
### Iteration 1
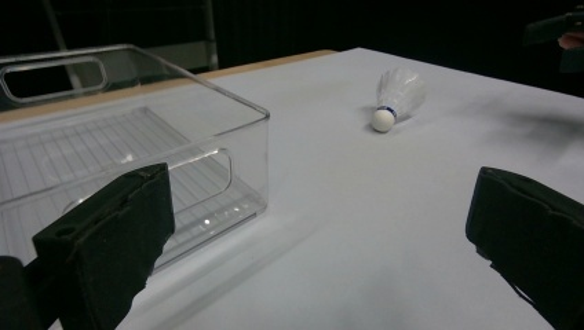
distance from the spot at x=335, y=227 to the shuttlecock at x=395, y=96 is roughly 204 mm
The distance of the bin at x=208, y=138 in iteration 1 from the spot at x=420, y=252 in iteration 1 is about 157 mm.
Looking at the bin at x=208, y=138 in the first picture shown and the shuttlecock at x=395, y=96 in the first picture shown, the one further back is the shuttlecock.

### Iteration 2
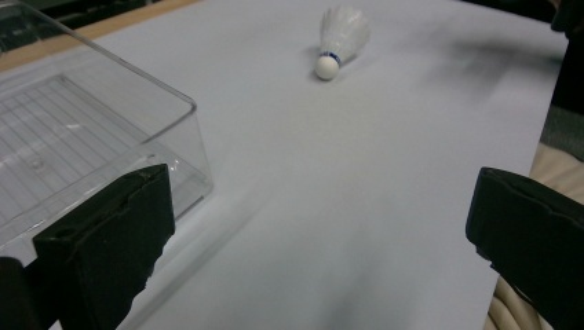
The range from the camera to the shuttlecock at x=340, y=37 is 331 mm.

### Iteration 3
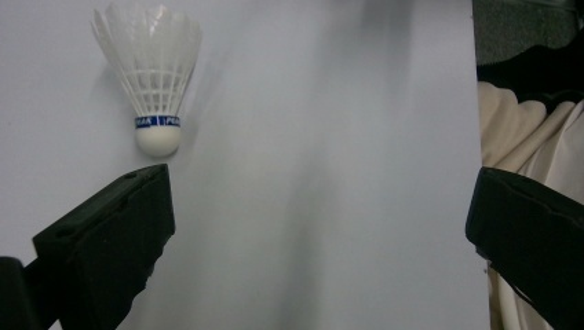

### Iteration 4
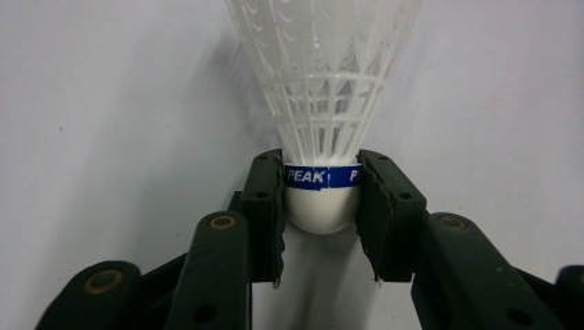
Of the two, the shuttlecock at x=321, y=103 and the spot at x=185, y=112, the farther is the spot at x=185, y=112.

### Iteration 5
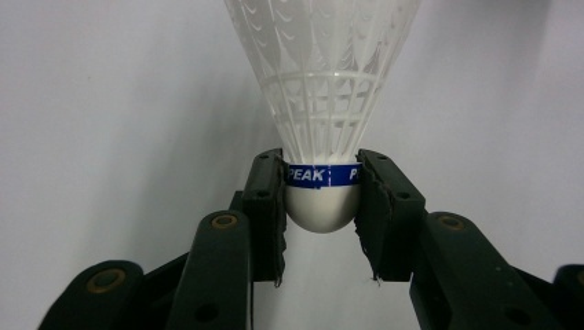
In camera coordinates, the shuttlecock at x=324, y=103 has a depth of 69 mm.

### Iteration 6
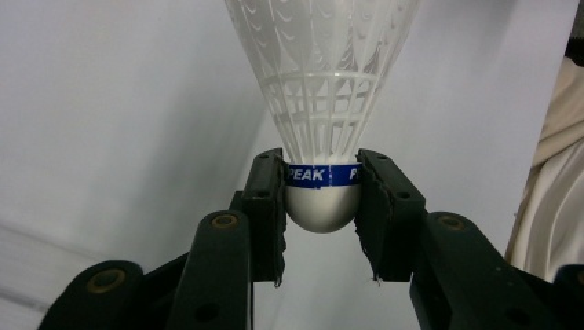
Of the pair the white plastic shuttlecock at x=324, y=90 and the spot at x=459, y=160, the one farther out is the spot at x=459, y=160.
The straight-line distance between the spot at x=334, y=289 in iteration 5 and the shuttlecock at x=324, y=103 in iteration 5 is 129 mm.
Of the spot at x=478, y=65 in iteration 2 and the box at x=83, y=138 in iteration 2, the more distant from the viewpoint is the spot at x=478, y=65 in iteration 2.
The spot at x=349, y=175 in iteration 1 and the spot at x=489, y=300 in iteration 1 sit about 139 mm from each other.
